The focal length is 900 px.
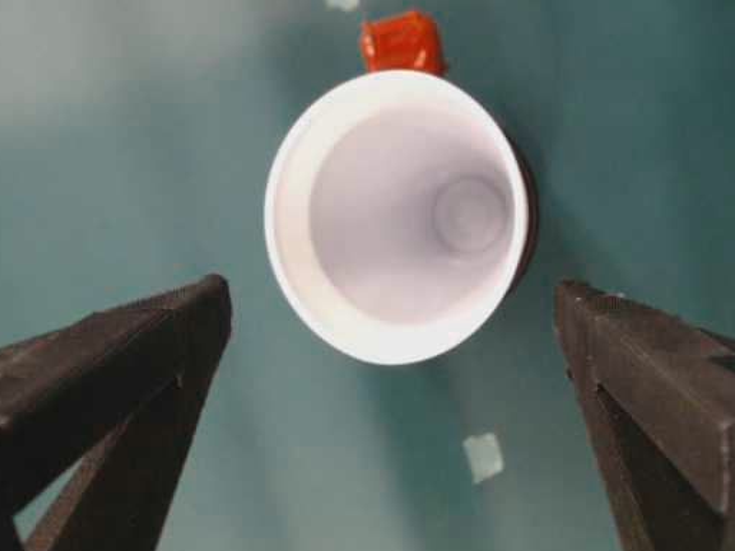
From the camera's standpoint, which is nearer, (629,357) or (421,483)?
(629,357)

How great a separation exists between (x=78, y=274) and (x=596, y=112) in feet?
0.685

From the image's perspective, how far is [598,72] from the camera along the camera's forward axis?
0.323m

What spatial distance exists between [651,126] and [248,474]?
0.662 ft

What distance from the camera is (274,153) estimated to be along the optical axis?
1.128 feet

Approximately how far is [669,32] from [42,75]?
0.238 meters

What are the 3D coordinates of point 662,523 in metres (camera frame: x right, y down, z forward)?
(0.032, 0.027, 0.095)

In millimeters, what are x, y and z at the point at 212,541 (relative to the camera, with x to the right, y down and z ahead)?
(-62, 106, 356)

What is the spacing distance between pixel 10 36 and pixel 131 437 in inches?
11.82

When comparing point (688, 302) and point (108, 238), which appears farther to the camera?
point (108, 238)

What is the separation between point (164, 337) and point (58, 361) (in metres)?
0.019

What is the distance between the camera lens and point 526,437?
0.334 metres

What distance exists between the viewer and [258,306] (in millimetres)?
348

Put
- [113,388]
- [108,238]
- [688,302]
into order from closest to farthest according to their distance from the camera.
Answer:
1. [113,388]
2. [688,302]
3. [108,238]

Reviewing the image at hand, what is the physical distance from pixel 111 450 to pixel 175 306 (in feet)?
0.058

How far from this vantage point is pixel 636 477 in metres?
0.099

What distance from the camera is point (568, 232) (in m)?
0.328

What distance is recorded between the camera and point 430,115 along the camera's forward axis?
0.271 m

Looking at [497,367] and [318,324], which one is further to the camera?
[497,367]

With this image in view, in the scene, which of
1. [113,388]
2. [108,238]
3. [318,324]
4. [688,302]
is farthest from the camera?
[108,238]

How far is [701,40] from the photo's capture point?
31.7 cm

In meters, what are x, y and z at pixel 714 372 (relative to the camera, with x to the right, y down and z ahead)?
(0.031, 0.009, 0.077)

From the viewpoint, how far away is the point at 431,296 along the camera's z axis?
11.32 inches
